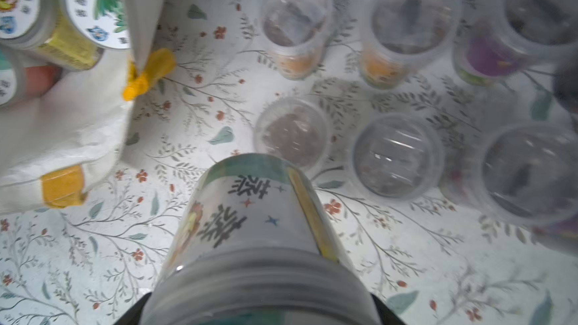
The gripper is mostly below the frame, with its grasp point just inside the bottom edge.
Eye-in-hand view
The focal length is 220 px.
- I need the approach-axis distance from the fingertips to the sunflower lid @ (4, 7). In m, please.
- 0.207 m.
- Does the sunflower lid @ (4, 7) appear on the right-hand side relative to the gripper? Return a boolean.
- False
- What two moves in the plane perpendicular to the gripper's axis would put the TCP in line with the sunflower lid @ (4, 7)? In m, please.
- 0.262 m to the left; 0.133 m up.
